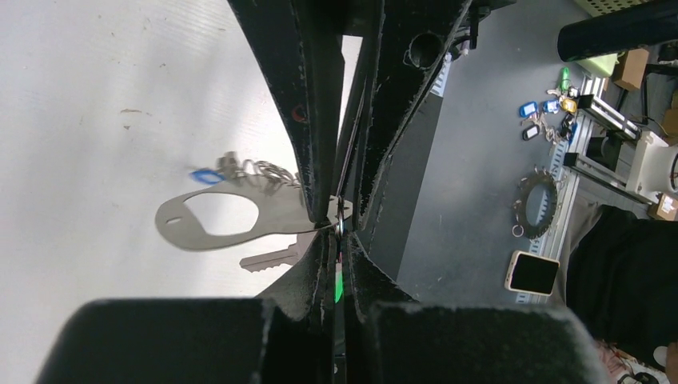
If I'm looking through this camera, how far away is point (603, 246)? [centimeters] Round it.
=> about 91 centimeters
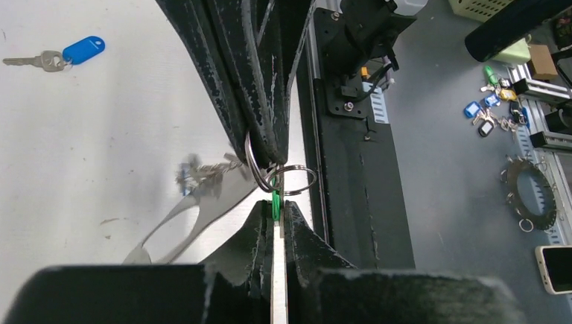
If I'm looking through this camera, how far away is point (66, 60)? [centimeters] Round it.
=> about 36 centimeters
